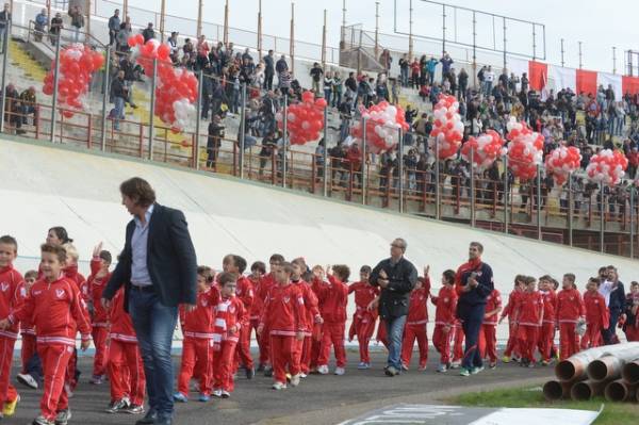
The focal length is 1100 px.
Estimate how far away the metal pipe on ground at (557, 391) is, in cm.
1138.3
